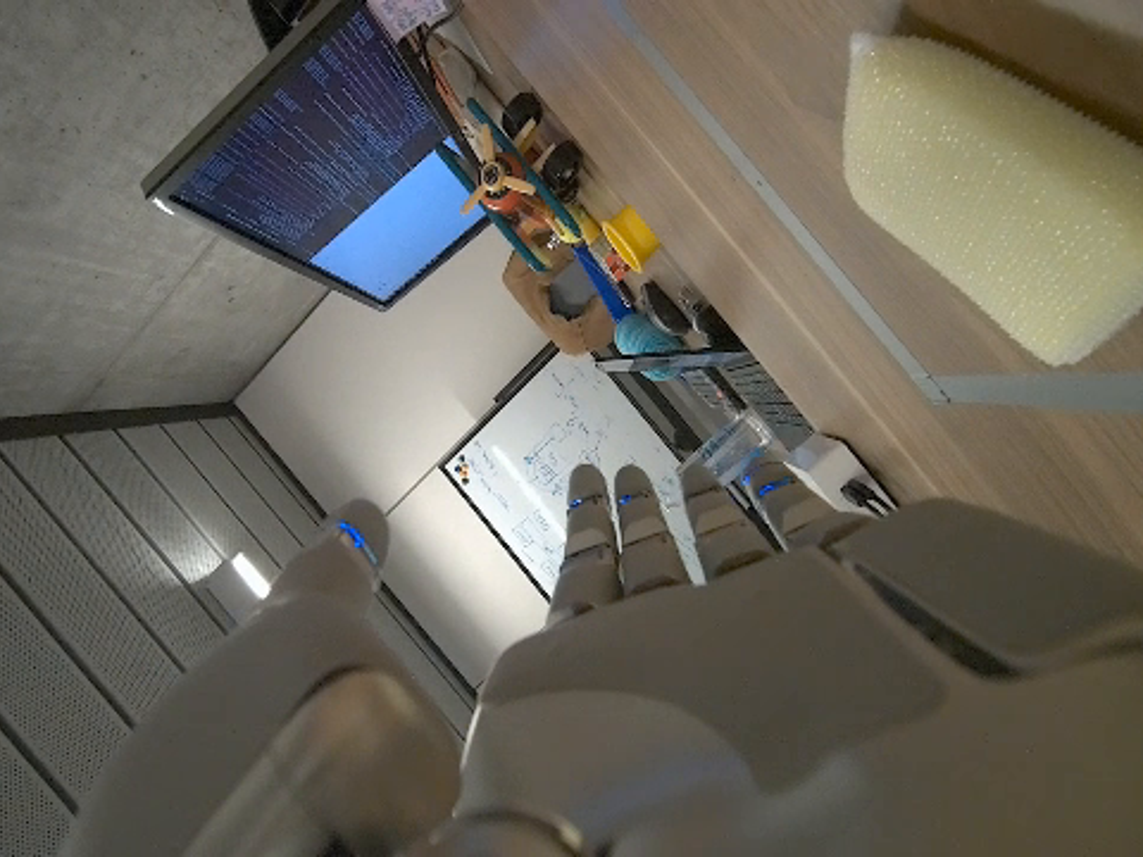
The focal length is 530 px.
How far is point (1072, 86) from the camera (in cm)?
14.1
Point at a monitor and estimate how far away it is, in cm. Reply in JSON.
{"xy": [310, 174], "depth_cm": 78.3}
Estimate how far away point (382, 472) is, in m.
2.48
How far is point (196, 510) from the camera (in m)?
1.95
